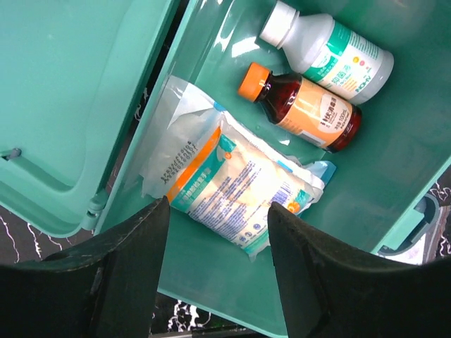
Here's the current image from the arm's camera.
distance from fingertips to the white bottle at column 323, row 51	0.138 meters.
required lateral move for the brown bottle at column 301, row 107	Right.
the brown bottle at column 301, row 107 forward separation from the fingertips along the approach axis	0.092 meters.
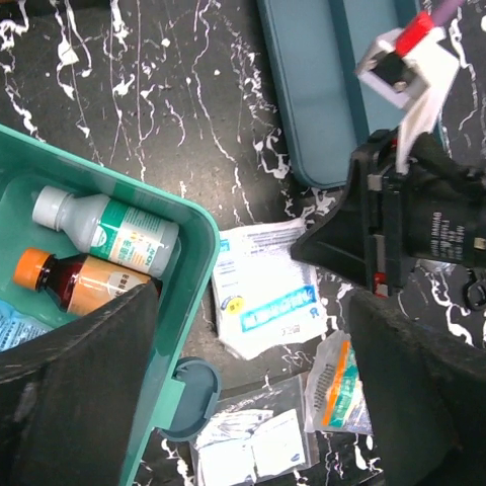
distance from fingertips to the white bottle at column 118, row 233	0.163 meters.
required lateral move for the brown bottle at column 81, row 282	Left.
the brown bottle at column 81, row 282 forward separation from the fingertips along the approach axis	0.074 meters.
